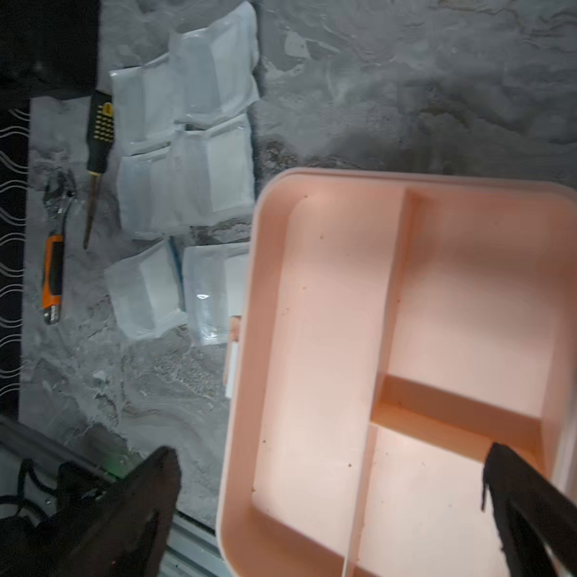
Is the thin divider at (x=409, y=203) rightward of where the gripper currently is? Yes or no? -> Yes.
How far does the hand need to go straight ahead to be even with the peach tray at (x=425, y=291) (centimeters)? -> 8.4 centimeters.
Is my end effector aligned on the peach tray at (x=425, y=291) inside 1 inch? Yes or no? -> No.
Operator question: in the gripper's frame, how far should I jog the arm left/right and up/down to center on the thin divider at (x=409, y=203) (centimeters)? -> 3.5 centimeters to the right, 4.9 centimeters up.
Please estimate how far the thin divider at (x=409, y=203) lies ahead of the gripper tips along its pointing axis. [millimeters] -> 99 millimeters.
